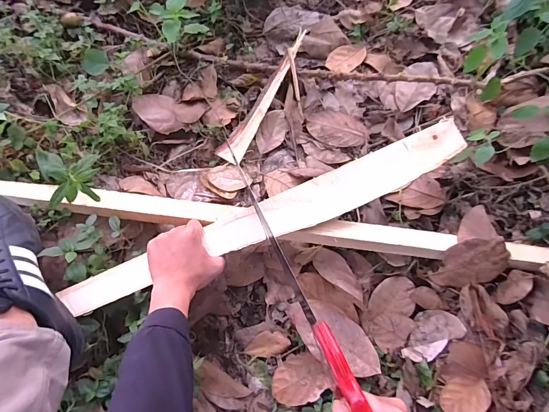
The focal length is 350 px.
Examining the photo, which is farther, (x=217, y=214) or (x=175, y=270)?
(x=217, y=214)

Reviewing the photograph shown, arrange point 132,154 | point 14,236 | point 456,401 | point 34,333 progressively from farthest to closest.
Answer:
point 132,154, point 456,401, point 14,236, point 34,333

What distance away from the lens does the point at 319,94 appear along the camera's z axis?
734mm

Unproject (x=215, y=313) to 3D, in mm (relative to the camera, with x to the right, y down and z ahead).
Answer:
(-102, 182, 594)

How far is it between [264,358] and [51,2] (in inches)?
31.96

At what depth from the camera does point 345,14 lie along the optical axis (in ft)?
2.51

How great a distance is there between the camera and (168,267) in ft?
1.60

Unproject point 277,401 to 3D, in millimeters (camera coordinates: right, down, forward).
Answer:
(4, 301, 546)

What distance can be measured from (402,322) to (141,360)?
16.37 inches

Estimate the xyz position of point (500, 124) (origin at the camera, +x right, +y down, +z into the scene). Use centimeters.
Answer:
(40.7, -14.7, 66.9)

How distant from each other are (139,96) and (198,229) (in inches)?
12.61

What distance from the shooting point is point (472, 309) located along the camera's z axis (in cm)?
56.6

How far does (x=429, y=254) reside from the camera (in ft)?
1.91

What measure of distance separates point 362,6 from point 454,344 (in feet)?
2.31

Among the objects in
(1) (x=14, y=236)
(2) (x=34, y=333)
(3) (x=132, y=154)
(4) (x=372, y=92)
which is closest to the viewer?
(2) (x=34, y=333)

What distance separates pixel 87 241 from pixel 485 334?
61.7cm

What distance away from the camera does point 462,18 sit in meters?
0.76

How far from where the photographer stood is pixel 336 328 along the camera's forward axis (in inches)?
22.77

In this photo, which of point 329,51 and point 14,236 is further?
point 329,51

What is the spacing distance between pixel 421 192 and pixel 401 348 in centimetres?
27.2

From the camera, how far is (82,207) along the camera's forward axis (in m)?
0.56

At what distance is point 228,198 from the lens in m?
0.64

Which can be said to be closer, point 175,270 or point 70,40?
point 175,270
